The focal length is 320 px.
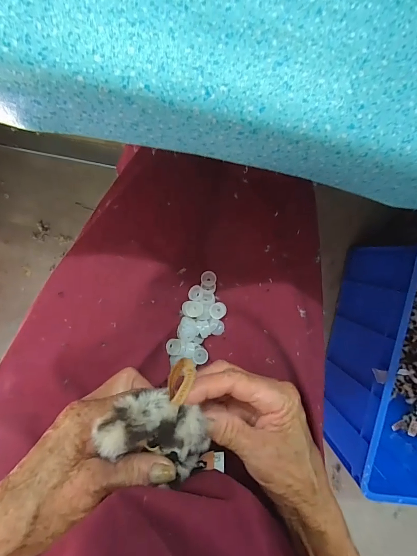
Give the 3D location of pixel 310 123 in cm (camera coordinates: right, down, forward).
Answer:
(5.1, -7.6, 15.8)

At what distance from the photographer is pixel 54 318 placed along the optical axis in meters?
0.290

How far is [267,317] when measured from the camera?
31.5 centimetres

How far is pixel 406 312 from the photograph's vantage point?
2.233 ft

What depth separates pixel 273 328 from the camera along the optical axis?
0.312m

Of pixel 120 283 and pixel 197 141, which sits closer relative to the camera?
pixel 197 141

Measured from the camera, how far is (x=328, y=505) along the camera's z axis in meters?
0.229

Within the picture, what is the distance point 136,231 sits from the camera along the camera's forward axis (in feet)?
0.968

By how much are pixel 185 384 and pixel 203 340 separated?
12.4 centimetres

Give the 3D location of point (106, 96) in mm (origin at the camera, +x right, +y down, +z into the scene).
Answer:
(-48, -86, 152)

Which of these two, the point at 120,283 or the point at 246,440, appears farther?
the point at 120,283

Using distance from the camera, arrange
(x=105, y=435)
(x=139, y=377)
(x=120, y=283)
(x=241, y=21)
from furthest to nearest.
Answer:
(x=120, y=283) > (x=139, y=377) > (x=105, y=435) > (x=241, y=21)

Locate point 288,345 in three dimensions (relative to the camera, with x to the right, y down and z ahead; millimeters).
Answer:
(77, 65, 308)

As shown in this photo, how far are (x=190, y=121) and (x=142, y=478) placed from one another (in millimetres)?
214

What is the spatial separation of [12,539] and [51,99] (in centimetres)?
22.3

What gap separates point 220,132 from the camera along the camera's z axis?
0.164m

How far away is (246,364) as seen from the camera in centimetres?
32.8

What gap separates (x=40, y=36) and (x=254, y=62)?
96 mm

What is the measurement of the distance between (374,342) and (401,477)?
475 millimetres

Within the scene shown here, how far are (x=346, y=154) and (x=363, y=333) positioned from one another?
2.442 ft

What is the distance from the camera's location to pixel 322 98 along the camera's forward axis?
157 mm

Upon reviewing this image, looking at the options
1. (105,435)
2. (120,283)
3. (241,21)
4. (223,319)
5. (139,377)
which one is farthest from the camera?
(223,319)

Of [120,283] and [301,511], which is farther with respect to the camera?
[120,283]
